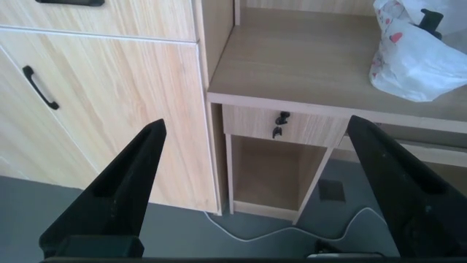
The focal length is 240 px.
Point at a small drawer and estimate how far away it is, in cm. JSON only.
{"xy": [310, 130], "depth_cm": 56.4}
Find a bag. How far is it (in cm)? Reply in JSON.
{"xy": [419, 66], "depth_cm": 45.0}
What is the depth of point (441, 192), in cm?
8.0
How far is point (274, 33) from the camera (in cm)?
67.0
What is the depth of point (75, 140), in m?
0.722
